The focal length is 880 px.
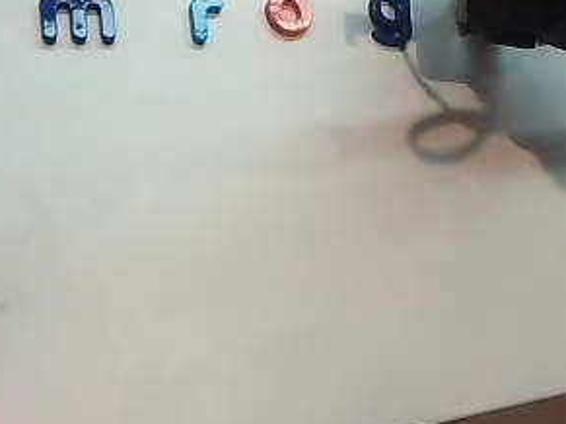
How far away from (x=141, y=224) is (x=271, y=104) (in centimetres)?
9.1

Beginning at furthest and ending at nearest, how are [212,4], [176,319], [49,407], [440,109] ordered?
[440,109] > [212,4] > [176,319] > [49,407]

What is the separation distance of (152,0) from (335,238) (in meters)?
0.15

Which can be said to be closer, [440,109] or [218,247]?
[218,247]

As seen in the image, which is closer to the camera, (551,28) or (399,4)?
(551,28)

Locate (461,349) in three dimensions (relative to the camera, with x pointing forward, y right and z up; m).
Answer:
(0.430, 0.086, -0.066)

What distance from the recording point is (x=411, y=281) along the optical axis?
43.2 centimetres

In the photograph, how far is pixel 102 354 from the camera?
1.242ft

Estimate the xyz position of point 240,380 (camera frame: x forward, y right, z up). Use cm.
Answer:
(39.4, -1.9, -7.3)

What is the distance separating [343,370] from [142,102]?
155 mm

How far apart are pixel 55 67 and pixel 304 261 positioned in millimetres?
147

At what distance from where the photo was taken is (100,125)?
0.41m

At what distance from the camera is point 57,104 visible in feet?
1.32

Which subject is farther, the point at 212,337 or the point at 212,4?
the point at 212,4

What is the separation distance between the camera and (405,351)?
42.1cm

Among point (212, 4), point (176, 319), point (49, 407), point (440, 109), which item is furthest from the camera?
point (440, 109)

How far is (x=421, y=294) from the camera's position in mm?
432

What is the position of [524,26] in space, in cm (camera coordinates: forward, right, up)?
(40.1, 11.2, 8.6)

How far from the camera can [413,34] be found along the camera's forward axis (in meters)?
0.47

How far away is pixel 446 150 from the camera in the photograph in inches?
18.07

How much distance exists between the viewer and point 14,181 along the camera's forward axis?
387 mm

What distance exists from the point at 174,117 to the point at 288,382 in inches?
5.24
